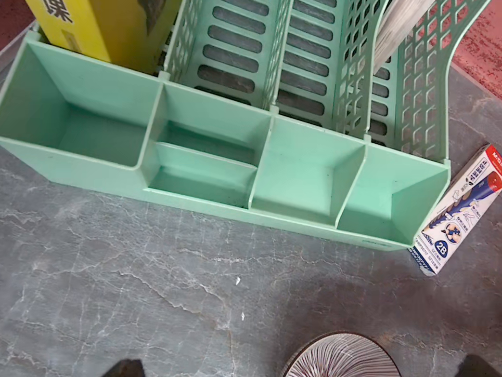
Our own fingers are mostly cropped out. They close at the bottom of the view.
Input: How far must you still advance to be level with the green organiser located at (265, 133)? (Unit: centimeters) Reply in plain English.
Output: The approach depth from the fingertips to the green organiser located at (265, 133) is about 18.5 centimeters.
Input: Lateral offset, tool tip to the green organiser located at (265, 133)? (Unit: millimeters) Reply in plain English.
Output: Laterally, the green organiser located at (265, 133) lies away from the gripper tips by 26 millimeters to the left.
